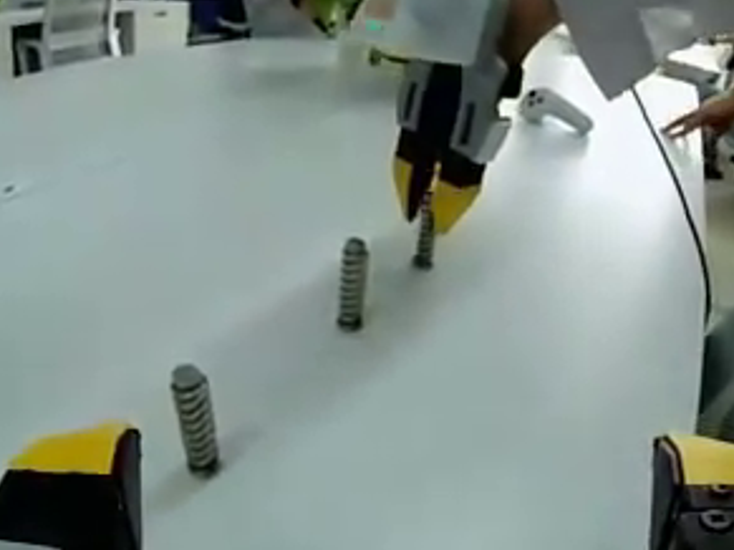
Question: What depth would a depth sensor at the camera report for the spot at column 578, row 94? No need to be exact. Reply in plain English.
Answer: 107 cm or so.

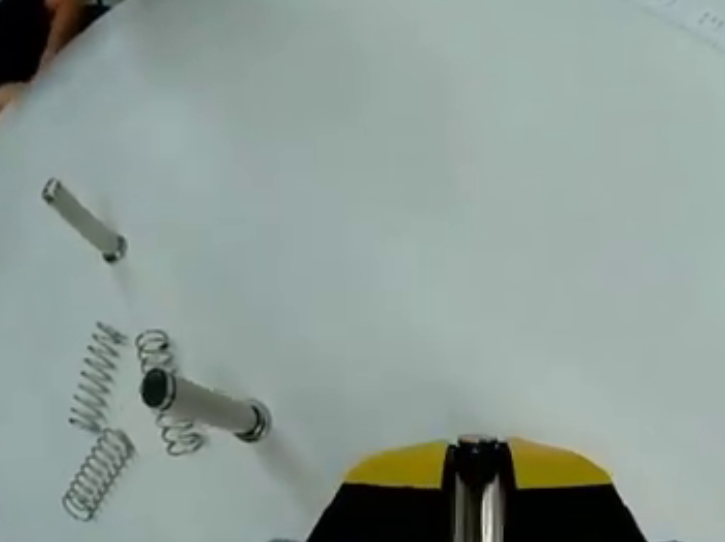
Question: What depth would a depth sensor at the camera report for the spot at column 317, row 274? No need to be exact. Reply in plain English.
Answer: 18 cm or so.

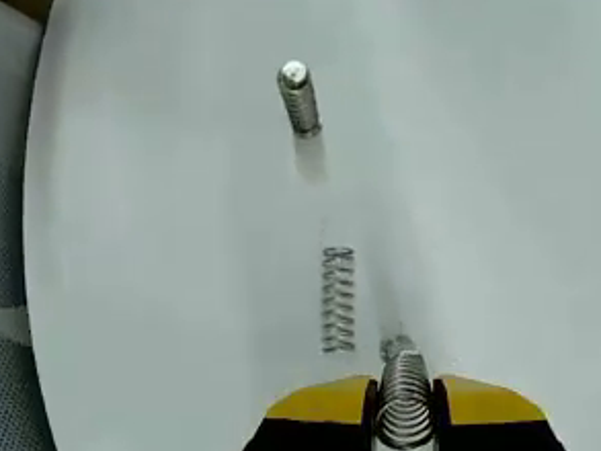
Question: What depth would a depth sensor at the camera report for the spot at column 519, row 273? No need to be exact. Reply in plain English.
Answer: 21 cm or so.

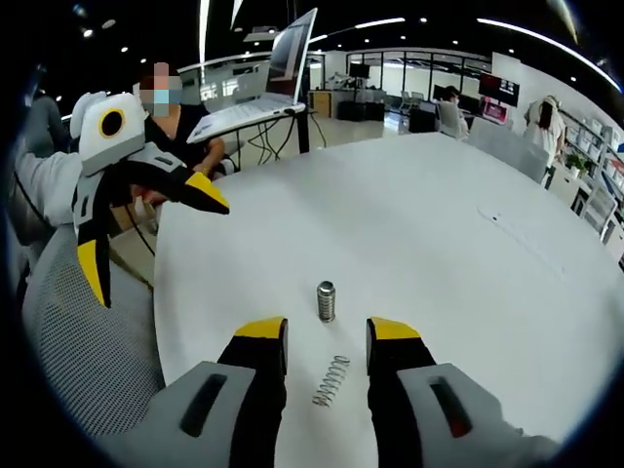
Question: What depth would a depth sensor at the camera report for the sprung pin at column 326, row 301? No need to be exact. Reply in plain English.
Answer: 17 cm or so.

